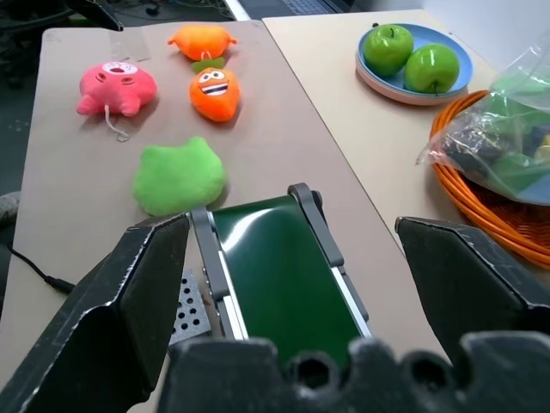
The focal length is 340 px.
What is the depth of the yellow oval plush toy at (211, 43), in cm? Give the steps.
True size ≈ 10.6 cm
Endpoints: (168, 43), (235, 43)
Apparent size = 235 − 168 = 67 px
Depth = focal length × true size ÷ apparent size = 340 × 10.6 ÷ 67 = 53.8 cm
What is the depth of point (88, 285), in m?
0.060
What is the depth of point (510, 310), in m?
0.060
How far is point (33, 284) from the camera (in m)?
0.306
